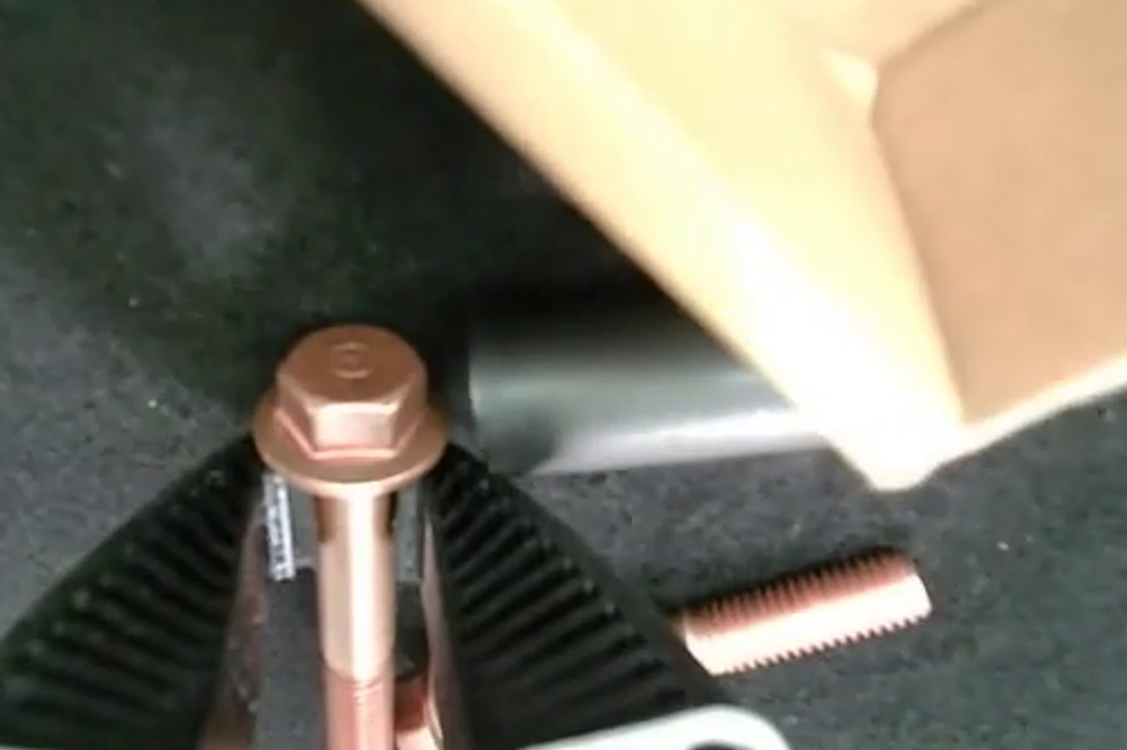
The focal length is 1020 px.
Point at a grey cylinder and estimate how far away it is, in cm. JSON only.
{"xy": [590, 388], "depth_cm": 9.8}
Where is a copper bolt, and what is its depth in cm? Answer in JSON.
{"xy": [346, 426], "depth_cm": 10.0}
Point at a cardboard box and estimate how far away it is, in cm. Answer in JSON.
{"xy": [834, 41], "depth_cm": 8.1}
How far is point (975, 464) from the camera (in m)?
0.103
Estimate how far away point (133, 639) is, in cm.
8.7
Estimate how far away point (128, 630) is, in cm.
8.8
